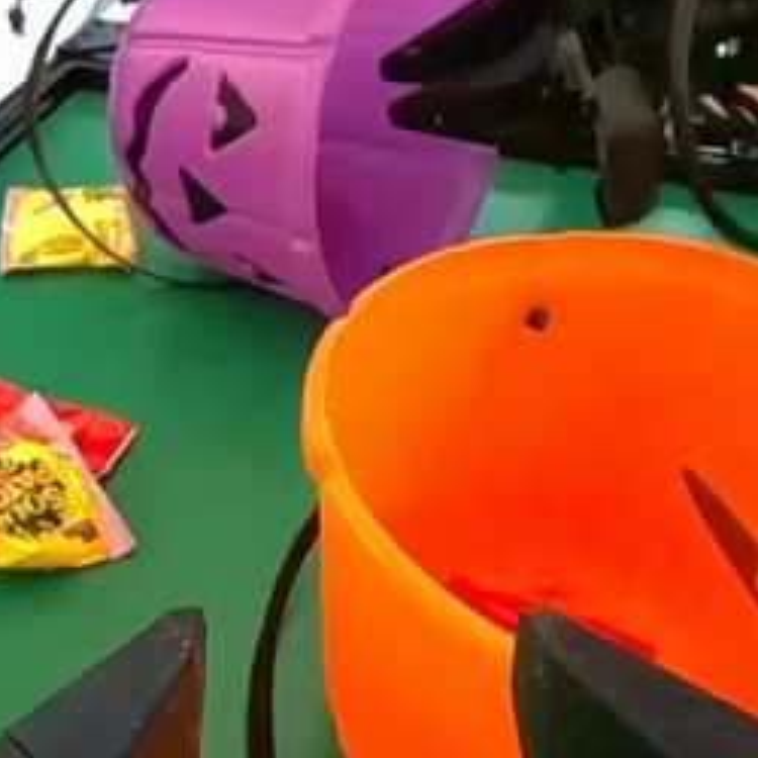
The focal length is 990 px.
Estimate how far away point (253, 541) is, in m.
0.384
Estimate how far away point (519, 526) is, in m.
0.333
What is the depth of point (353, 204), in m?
0.517
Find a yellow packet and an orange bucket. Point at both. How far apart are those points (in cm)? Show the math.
Yellow packet: at (40, 241), depth ≈ 52.3 cm
Orange bucket: at (647, 438), depth ≈ 30.8 cm
Offset across the image ≈ 26.1 cm
Depth offset = 52.3 - 30.8 = 21.5 cm
Straight-line distance = sqrt(offset across the image^2 + depth offset^2) = sqrt(26.1^2 + 21.5^2) = 33.8 cm
